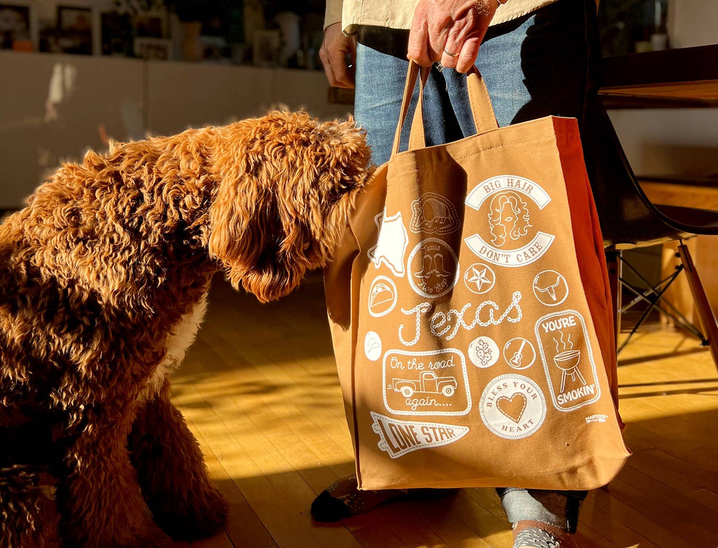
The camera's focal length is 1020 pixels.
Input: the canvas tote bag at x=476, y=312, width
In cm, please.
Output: approx. 38 centimeters
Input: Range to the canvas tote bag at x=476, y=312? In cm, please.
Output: approx. 137 centimeters
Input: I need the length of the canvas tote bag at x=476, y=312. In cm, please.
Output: approx. 55 centimeters
